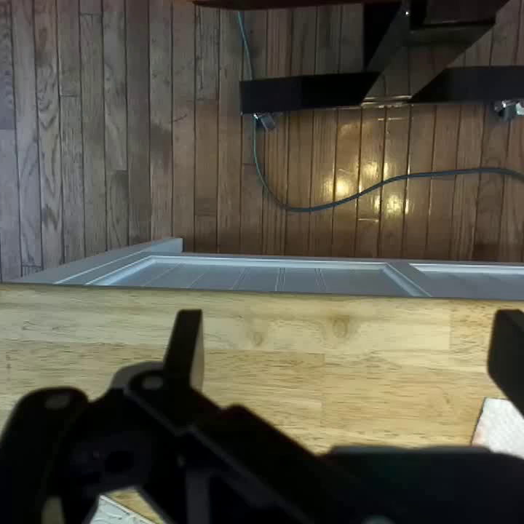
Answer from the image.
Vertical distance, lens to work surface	0.43 m
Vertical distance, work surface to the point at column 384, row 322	0.00 m
